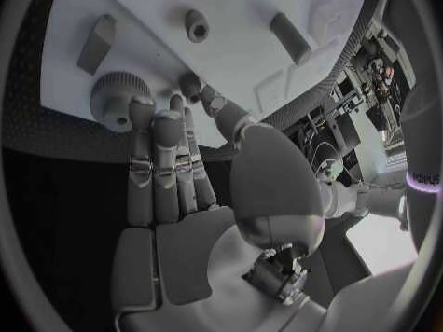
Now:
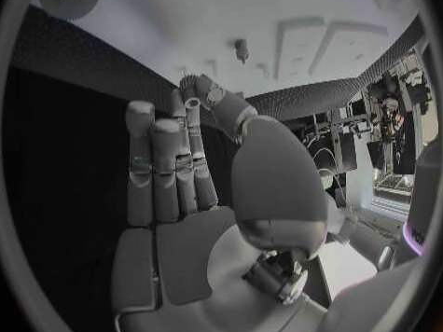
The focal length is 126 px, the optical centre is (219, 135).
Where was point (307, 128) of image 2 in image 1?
[305, 126]
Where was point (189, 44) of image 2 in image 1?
[200, 119]
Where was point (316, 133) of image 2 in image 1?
[314, 128]
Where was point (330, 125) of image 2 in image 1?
[325, 115]
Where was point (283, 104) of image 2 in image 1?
[274, 122]
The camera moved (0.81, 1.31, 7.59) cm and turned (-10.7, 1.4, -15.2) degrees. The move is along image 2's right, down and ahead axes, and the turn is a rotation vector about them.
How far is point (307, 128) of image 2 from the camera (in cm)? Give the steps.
In image 1: (305, 126)
Lens distortion: too large to triangulate
Depth ≈ 126.8 cm
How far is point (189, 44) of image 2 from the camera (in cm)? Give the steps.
In image 1: (200, 119)
Lens distortion: too large to triangulate
Depth ≈ 12.2 cm
